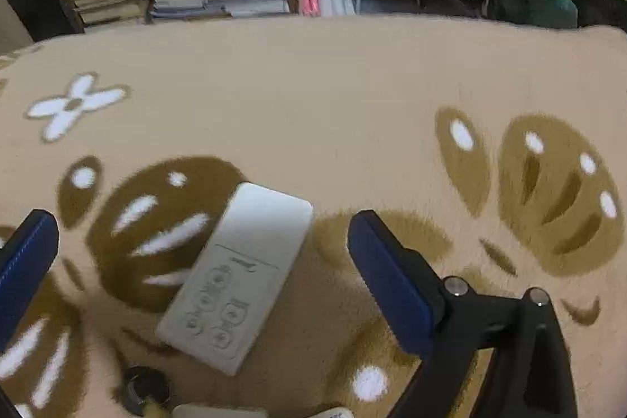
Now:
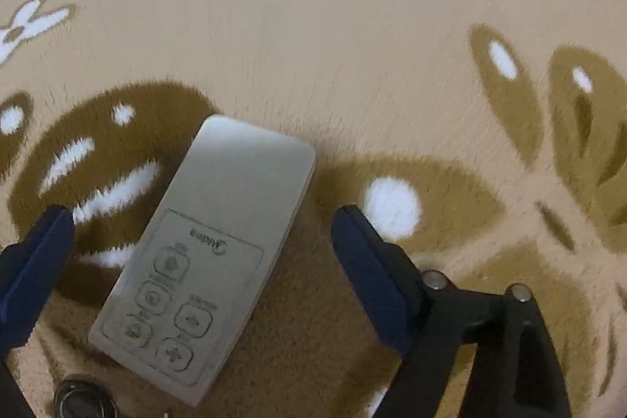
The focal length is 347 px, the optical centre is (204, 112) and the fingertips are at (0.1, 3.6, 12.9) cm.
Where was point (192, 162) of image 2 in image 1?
[230, 213]
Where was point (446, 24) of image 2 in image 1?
[421, 108]
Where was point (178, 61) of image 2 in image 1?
[217, 142]
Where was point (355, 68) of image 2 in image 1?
[345, 147]
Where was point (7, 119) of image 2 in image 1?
[79, 177]
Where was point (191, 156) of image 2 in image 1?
[229, 210]
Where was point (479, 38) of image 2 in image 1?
[444, 119]
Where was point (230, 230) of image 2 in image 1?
[257, 256]
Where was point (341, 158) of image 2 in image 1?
[331, 211]
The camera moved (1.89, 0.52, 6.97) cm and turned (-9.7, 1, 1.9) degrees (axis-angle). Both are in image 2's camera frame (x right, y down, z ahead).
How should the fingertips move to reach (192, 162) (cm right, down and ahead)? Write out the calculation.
In image 1: (230, 213)
Lens distortion: too large to triangulate
Estimated depth ≈ 13.5 cm
Right of the camera = (x − centre x) × depth / focal length = (192 − 204) × 13.5 / 347 = -0.5 cm
Down from the camera = (y − centre y) × depth / focal length = (162 − 112) × 13.5 / 347 = 1.9 cm
Offset = (right, down, depth) − fingertips = (-0.5, 1.9, 13.5) − (0.1, 3.6, 12.9) = (-0.6, -1.7, 0.6) cm
Would the fingertips close on that exact spot? maybe
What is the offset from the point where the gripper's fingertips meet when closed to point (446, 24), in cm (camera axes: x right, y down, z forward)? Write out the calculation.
In image 1: (421, 108)
Lens distortion: too large to triangulate
Estimated depth ≈ 17.1 cm
Right of the camera ≈ 15.0 cm
Down from the camera ≈ -5.4 cm
Offset = (right, down, depth) − fingertips = (15.0, -5.4, 17.1) − (0.1, 3.6, 12.9) = (14.9, -9.0, 4.2) cm
Would the fingertips close on that exact spot? no
